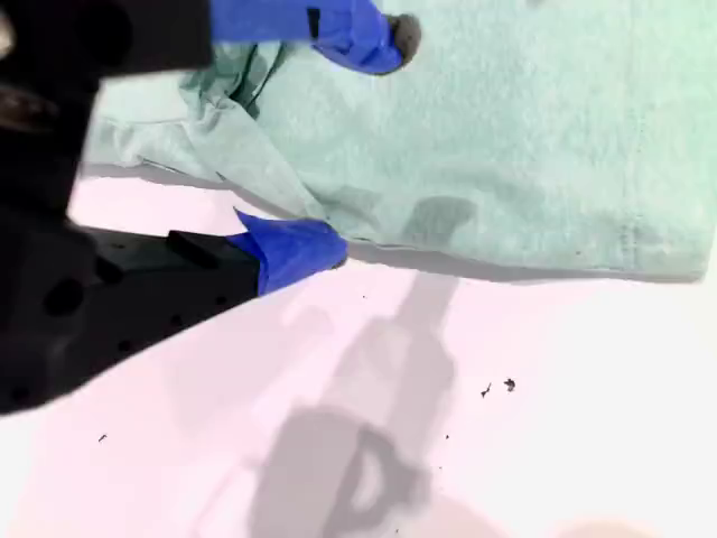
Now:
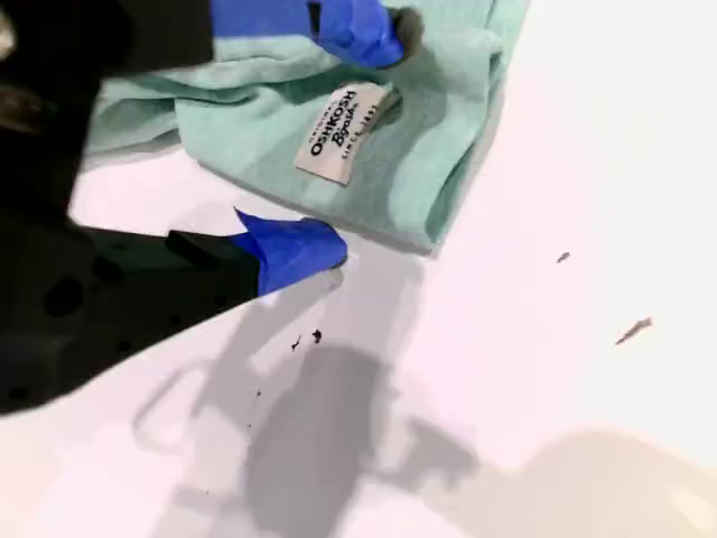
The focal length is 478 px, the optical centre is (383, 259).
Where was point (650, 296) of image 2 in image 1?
out of view
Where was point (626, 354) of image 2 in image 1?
out of view
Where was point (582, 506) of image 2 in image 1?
out of view
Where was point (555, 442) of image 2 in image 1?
out of view
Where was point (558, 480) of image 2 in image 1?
out of view
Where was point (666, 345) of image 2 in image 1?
out of view
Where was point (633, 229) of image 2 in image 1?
out of view
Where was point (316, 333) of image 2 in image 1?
[508, 382]
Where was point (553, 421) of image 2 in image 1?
out of view
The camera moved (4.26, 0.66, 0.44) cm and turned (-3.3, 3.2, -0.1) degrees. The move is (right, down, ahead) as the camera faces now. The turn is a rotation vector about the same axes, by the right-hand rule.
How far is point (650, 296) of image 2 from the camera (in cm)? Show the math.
In image 1: out of view, so can't triangulate
Depth by eye ≈ 9.3 cm
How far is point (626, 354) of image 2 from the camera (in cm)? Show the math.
In image 1: out of view, so can't triangulate
Depth by eye ≈ 9.2 cm
